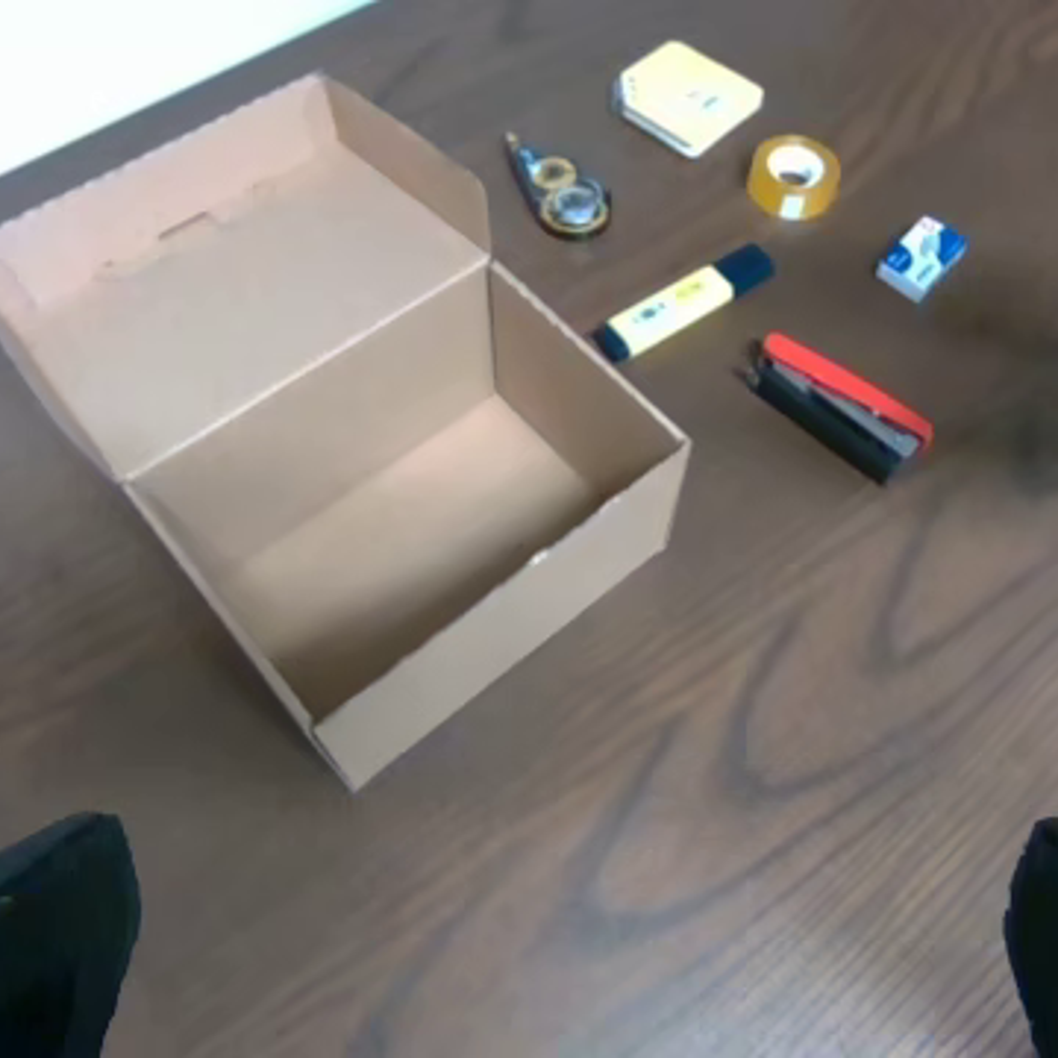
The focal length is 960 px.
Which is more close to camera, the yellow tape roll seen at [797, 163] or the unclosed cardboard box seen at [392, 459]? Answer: The unclosed cardboard box is closer to the camera.
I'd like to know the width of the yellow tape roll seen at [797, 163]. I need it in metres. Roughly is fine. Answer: That'd be about 0.05 metres.
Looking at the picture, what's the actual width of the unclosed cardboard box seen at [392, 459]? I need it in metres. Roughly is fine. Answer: That'd be about 0.19 metres.
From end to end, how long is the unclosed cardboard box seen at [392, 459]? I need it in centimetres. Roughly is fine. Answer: Probably 30 centimetres.
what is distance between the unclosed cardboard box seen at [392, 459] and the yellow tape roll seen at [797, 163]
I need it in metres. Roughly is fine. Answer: ~0.32 metres
